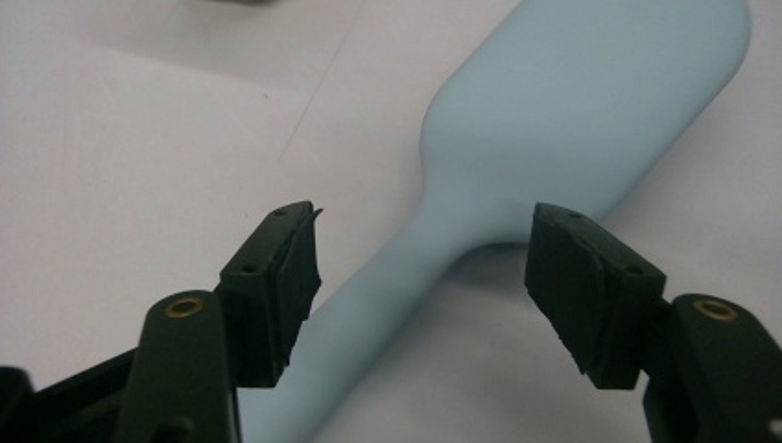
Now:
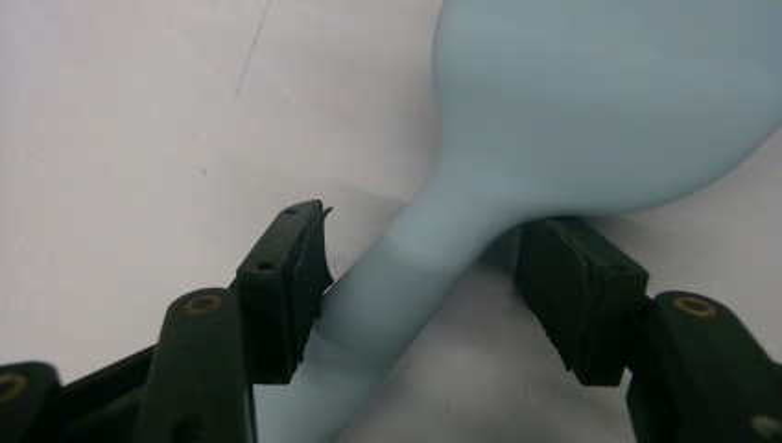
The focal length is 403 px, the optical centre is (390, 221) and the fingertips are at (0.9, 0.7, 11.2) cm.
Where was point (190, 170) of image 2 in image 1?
[235, 213]
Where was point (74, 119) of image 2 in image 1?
[150, 172]
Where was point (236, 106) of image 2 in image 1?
[277, 170]
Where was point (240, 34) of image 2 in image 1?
[286, 121]
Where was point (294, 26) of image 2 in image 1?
[327, 118]
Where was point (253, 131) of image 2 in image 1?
[288, 188]
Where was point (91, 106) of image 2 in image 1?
[165, 164]
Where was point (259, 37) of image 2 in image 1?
[300, 124]
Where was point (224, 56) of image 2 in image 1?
[272, 135]
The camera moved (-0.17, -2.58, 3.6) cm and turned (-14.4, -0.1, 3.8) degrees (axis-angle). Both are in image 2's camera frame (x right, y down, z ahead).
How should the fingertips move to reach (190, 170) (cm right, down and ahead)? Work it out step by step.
In image 1: (235, 213)
Lens distortion: small
Corrected for the turn = (235, 213) rotated by (14.4, 0.1, -3.8) degrees = (227, 120)
Parallax in y = 120 - 170 = -50 px
Pixels from centre = 120 - 221 = -101 px
Depth = (focal length · move down - pixels from centre · move ahead) / parallax = (403 · (-2.58) - (-101) · 3.6) / (-50) = (-1039.74 - (-363.6)) / (-50) = -676.14 / (-50) = 13.5 cm
Right of the camera = (x - centre x) · depth / focal length = (190 - 390) · 13.5 / 403 = -6.7 cm
Down from the camera = (y - centre y) · depth / focal length = (170 - 221) · 13.5 / 403 = -1.7 cm
Offset = (right, down, depth) - fingertips = (-6.7, -1.7, 13.5) - (0.9, 0.7, 11.2) = (-7.6, -2.4, 2.3) cm
Between the fingers? no
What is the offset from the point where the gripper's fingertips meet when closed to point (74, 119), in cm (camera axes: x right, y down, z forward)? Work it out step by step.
In image 1: (150, 172)
Lens distortion: small
Corrected for the turn = (150, 172) rotated by (14.4, 0.1, -3.8) degrees = (130, 81)
Parallax in x = 130 - 74 = 56 px
Pixels from centre = 130 - 390 = -260 px
Depth = (focal length · move right - pixels from centre · move ahead) / parallax = (403 · (-0.17) - (-260) · 3.6) / 56 = (-68.51 - (-936)) / 56 = 867.49 / 56 = 15.5 cm
Right of the camera ≈ -12.3 cm
Down from the camera ≈ -4.0 cm
Offset = (right, down, depth) - fingertips = (-12.3, -4.0, 15.5) - (0.9, 0.7, 11.2) = (-13.2, -4.7, 4.3) cm
Between the fingers? no
